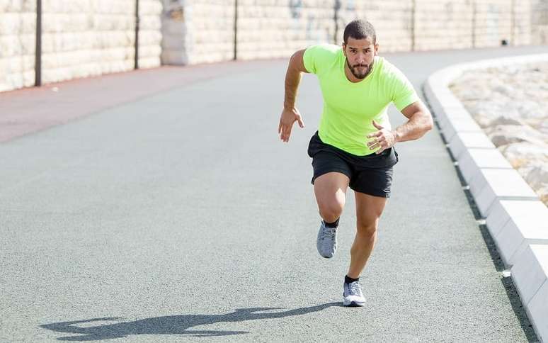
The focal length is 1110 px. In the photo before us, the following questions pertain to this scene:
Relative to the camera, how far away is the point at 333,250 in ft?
22.0

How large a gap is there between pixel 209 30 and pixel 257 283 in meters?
27.8

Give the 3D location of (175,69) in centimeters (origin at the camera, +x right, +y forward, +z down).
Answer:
(-265, 3012, -275)

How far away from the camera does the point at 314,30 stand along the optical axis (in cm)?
4231

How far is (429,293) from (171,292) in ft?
5.29

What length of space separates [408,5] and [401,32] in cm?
134

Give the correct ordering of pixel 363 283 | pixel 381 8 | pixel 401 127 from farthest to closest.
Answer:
pixel 381 8 > pixel 363 283 > pixel 401 127

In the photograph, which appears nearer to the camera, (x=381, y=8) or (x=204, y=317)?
(x=204, y=317)

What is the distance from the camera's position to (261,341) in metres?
5.78

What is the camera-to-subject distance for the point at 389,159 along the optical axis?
22.3 feet

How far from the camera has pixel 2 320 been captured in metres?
6.05

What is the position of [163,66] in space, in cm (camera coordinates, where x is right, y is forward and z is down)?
(-310, 3139, -294)

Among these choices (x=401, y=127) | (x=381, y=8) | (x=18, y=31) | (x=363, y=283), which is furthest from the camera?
(x=381, y=8)

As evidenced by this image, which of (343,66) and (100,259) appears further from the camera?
(100,259)

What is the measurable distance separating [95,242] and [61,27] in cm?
1691

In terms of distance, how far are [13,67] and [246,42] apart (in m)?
16.4

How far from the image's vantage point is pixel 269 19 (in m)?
38.9

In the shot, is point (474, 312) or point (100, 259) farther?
point (100, 259)

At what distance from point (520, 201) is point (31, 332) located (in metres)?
4.73

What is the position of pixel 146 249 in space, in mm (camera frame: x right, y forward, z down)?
(-938, 8180, 569)

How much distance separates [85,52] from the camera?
2602cm

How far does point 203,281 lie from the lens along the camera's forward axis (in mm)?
7172

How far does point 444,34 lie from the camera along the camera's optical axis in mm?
53250
